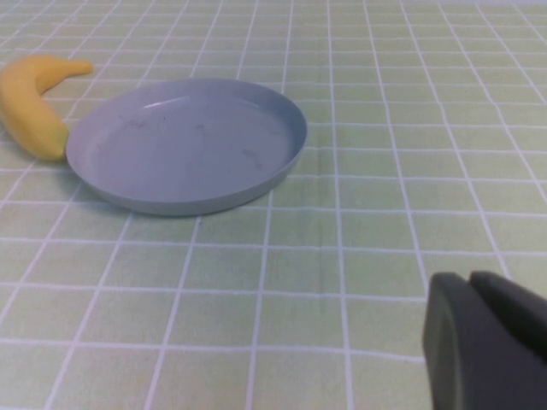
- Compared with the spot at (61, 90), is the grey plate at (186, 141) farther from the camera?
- Nope.
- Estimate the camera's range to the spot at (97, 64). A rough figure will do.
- About 57 cm.
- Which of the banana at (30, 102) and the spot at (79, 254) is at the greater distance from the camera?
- The banana at (30, 102).
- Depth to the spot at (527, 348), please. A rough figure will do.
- About 9 cm.
